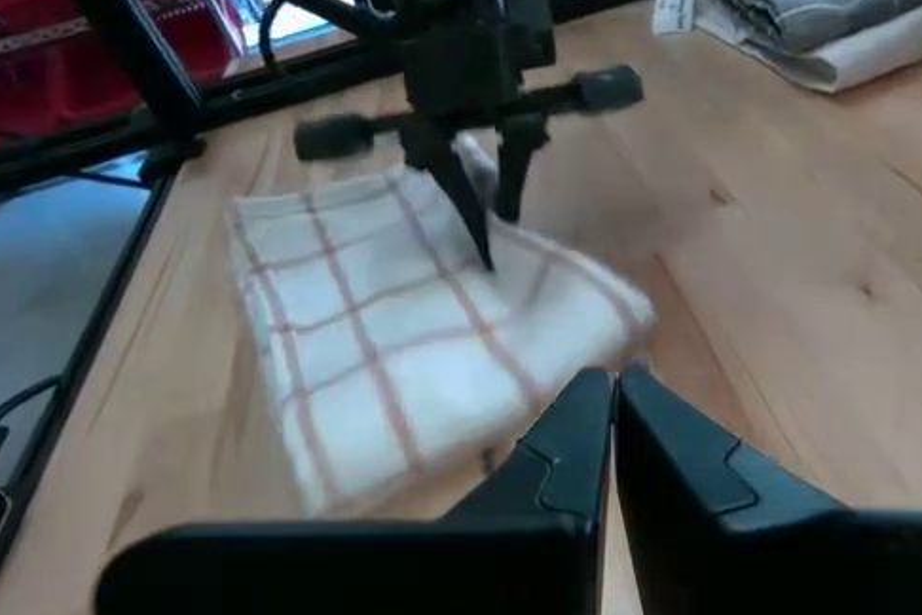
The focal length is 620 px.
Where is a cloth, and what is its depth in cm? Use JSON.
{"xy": [424, 352], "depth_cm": 31.6}
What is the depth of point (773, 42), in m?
0.439
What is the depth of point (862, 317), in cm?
28.4
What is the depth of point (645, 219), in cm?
36.6
